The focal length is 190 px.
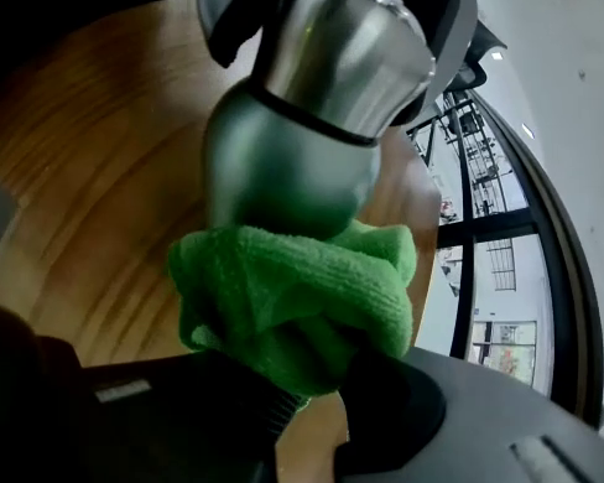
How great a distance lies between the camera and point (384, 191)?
10.58 inches

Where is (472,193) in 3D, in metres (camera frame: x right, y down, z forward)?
(0.552, -0.161, 0.455)

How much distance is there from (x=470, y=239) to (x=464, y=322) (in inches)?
8.77

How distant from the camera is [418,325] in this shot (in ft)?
0.808

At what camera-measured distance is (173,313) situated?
0.372 ft

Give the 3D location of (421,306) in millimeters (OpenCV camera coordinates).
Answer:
(194, 109, 260)

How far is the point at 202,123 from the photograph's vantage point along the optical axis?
0.458 ft

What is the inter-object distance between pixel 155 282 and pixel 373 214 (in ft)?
0.805

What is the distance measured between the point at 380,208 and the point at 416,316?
0.180 meters

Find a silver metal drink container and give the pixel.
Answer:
[301, 105]

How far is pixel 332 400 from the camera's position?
153 millimetres

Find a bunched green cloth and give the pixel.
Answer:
(290,290)

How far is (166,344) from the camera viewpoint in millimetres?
107

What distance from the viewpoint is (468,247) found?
1.160 ft

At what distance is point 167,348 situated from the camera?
0.107 meters
